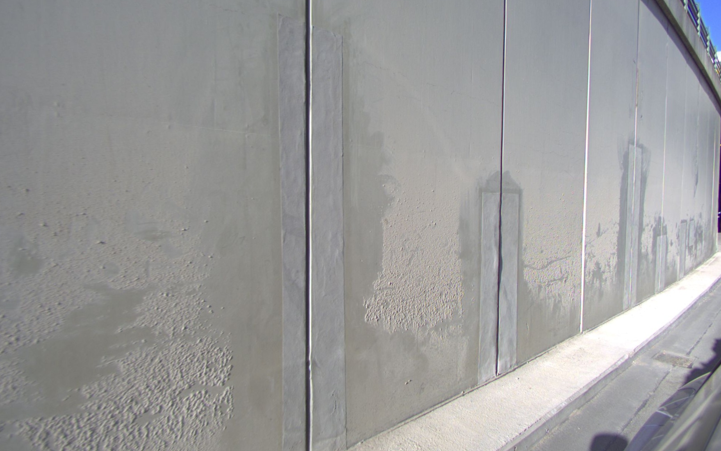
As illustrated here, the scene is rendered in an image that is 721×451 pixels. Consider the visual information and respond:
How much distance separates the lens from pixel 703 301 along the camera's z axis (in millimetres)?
6954

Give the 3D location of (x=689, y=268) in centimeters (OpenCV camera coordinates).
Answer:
(774, 97, 921)

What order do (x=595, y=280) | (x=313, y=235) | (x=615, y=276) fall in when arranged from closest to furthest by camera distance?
(x=313, y=235) < (x=595, y=280) < (x=615, y=276)

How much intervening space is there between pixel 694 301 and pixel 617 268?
233cm

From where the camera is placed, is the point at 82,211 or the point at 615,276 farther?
the point at 615,276

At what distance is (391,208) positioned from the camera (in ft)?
8.16

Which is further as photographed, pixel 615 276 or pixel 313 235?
pixel 615 276

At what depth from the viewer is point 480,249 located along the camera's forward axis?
10.5ft

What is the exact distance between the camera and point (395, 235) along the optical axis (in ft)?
8.28

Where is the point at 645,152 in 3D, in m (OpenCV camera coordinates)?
(4.58, -1.13, 6.25)

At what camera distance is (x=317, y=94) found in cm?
203

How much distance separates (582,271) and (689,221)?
6626mm

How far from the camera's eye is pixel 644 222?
640cm

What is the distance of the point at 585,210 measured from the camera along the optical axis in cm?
468

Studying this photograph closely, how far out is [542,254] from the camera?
395 centimetres

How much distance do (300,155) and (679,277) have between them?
989 cm

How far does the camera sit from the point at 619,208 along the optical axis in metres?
5.49

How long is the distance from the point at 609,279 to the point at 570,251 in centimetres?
132

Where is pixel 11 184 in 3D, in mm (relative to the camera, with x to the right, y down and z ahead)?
(-1174, -132, 1293)

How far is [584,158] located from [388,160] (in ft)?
10.8

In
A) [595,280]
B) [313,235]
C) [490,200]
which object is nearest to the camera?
[313,235]

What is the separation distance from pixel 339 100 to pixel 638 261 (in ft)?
20.4

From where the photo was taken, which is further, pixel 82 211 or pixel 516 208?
pixel 516 208
